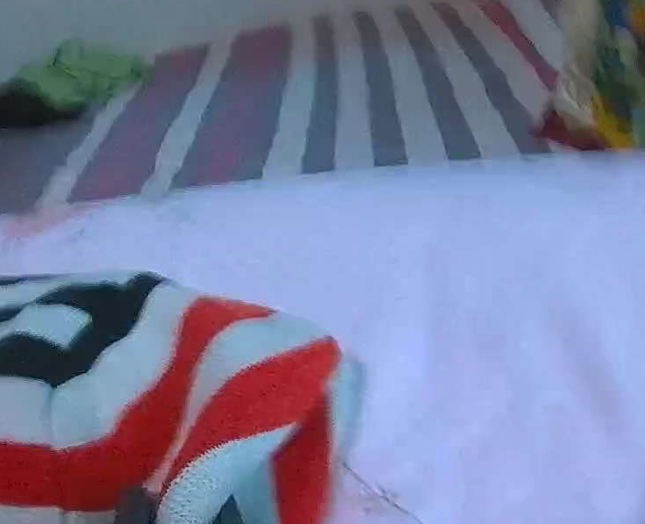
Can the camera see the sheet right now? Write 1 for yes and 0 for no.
1
